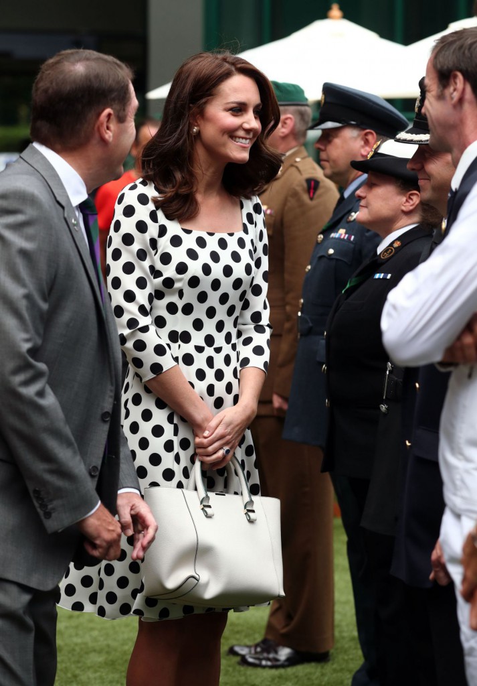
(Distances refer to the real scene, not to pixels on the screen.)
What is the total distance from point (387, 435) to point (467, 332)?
2263 millimetres

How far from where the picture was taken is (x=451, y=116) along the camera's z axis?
446cm

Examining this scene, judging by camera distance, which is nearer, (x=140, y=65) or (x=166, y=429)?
(x=166, y=429)

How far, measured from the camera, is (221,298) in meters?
6.24

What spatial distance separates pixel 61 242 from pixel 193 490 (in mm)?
1550

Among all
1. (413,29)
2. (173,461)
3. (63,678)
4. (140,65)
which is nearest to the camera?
(173,461)

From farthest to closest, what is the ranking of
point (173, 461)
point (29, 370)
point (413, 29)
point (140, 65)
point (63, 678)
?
point (140, 65) → point (413, 29) → point (63, 678) → point (173, 461) → point (29, 370)

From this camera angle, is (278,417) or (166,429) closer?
(166,429)

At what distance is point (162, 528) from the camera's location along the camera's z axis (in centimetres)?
568

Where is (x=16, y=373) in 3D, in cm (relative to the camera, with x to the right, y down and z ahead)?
(-45, 6, 435)

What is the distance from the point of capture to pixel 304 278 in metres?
8.46

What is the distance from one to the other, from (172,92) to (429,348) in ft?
8.42

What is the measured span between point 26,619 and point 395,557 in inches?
48.0

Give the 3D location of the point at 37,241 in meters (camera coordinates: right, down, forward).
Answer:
(-0.41, -0.21, 4.44)

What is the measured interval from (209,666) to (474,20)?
15.2ft

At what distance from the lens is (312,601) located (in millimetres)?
8569

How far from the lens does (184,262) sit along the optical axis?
609 cm

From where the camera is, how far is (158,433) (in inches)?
240

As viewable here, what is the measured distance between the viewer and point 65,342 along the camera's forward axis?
4.61 metres

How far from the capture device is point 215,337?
20.7 ft

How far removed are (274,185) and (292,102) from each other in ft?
2.11

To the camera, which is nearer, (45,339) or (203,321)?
(45,339)

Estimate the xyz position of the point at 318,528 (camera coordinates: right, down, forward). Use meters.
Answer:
(0.32, 0.76, 8.78)
